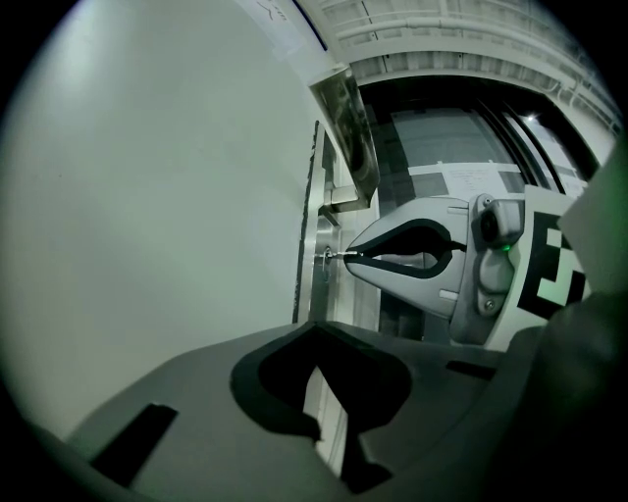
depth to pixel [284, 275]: 0.114m.
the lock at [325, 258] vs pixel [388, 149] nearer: The lock at [325, 258].
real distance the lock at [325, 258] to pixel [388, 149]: 0.853m.
